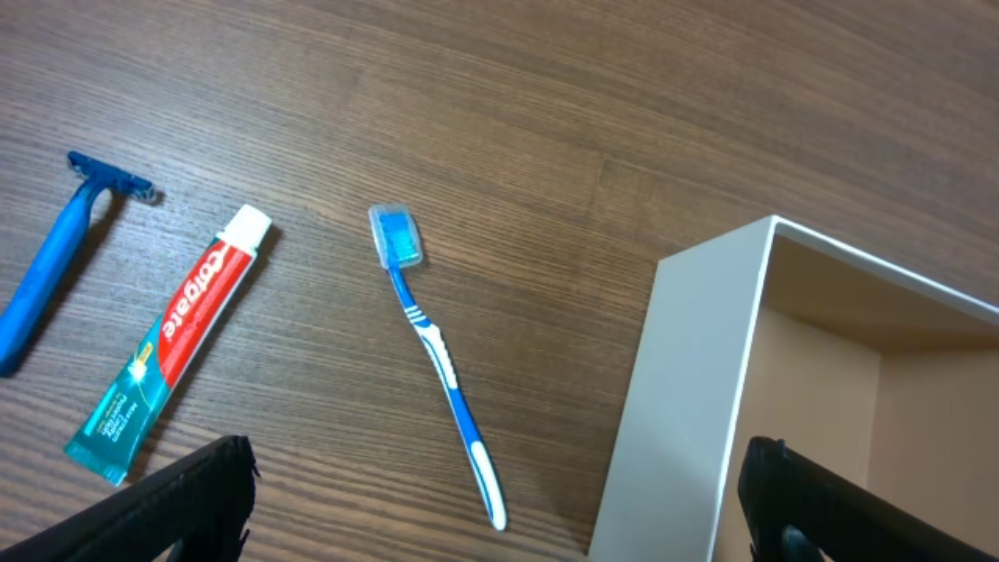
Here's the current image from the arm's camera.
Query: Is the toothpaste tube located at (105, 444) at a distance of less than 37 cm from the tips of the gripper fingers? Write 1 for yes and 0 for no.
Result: 1
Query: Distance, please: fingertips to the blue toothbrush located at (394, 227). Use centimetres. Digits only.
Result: 20.7
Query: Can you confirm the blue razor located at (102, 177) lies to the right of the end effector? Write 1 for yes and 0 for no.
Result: 0
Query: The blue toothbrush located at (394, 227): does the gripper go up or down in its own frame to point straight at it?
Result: down
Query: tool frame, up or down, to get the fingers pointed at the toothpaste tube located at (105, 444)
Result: down
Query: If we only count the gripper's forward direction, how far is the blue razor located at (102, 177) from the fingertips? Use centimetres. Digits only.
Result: 18.0
